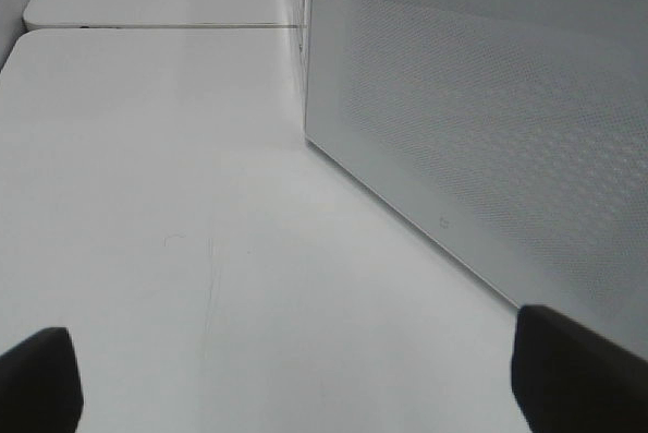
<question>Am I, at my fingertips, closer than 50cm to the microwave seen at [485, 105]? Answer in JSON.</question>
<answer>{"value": true}</answer>
